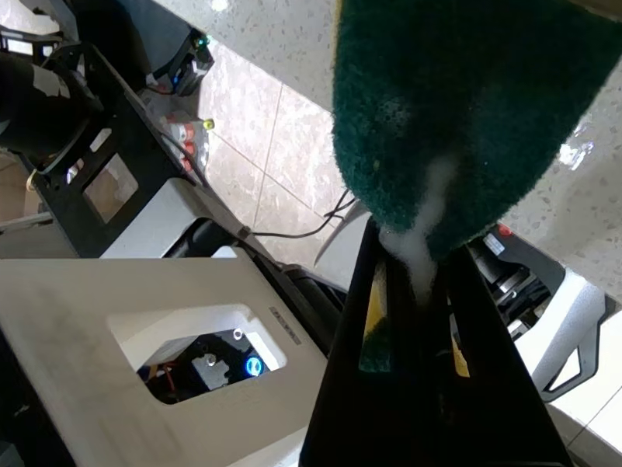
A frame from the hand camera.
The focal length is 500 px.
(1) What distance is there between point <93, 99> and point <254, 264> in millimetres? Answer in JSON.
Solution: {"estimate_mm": 246}
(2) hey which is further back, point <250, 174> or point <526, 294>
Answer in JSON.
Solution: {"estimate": "point <250, 174>"}
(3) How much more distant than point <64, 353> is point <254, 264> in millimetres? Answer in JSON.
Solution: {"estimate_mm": 227}
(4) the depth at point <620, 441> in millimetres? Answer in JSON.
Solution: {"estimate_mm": 1087}
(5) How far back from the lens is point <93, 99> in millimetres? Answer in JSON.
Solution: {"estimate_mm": 539}
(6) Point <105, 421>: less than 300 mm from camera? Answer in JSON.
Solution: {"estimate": true}
